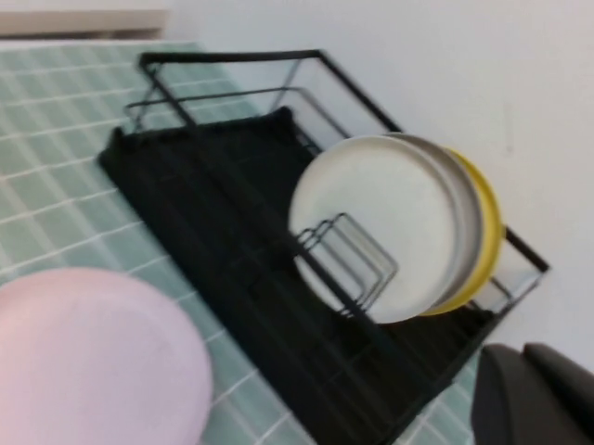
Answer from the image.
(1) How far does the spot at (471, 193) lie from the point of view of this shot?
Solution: approximately 19.5 in
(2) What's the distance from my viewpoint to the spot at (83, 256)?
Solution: approximately 19.4 in
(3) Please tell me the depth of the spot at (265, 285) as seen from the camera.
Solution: approximately 21.0 in
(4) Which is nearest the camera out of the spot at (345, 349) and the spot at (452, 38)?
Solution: the spot at (345, 349)
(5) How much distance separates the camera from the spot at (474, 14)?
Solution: approximately 23.4 in
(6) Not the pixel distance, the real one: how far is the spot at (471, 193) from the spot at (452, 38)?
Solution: approximately 8.4 in
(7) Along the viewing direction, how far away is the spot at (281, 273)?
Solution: approximately 22.0 in
